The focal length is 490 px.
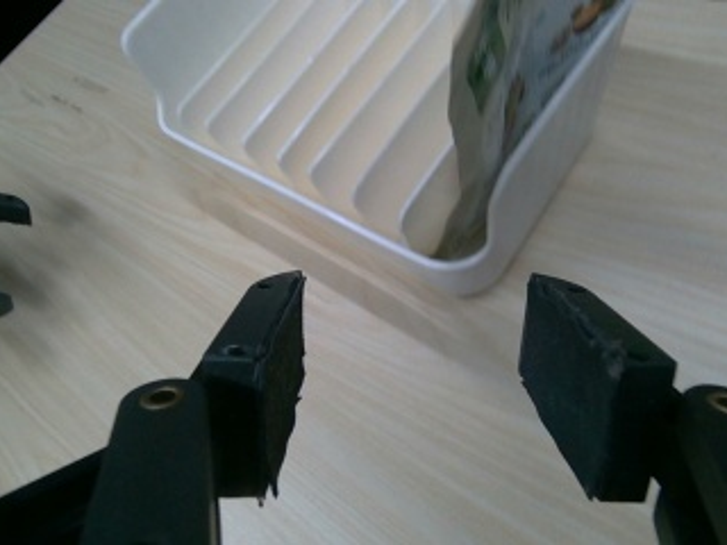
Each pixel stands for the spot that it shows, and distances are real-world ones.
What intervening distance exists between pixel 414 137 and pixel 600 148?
102 millimetres

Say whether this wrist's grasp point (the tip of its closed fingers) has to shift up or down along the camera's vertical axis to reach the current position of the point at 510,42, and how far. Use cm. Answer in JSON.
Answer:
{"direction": "up", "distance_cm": 7.5}

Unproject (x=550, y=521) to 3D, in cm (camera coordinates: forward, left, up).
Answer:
(19.7, -7.6, -10.0)

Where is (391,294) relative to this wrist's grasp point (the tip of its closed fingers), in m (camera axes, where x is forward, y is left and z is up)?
(0.146, -0.006, -0.003)

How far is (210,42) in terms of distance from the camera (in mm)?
298

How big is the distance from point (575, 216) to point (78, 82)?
1.400 feet

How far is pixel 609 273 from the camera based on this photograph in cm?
23.0

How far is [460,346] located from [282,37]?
19.5 centimetres

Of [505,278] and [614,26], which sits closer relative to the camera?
[614,26]

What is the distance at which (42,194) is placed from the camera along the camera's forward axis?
0.381m

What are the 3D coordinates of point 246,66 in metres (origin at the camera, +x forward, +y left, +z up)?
(0.287, 0.068, 0.120)

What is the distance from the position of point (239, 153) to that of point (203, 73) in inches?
2.68

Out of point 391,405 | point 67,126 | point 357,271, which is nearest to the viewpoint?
point 391,405

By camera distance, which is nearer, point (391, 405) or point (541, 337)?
point (541, 337)

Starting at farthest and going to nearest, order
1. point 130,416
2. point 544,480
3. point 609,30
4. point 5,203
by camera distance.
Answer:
point 5,203, point 544,480, point 609,30, point 130,416

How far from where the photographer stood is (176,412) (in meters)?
0.063

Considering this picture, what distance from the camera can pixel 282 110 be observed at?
0.258 m

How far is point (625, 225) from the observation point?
9.34 inches

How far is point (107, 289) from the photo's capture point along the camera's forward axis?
321mm

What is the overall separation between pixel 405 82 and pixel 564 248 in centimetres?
11.4

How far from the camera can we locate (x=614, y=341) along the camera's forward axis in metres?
0.072

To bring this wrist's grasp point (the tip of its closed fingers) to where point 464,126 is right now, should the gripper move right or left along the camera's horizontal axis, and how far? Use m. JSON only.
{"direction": "right", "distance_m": 0.020}

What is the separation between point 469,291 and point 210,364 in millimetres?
184

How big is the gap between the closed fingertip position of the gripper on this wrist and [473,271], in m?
0.104

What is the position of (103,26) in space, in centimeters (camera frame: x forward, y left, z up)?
(46.1, 24.4, 23.2)

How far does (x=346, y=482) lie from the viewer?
0.227m

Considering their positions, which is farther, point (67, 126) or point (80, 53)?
point (80, 53)
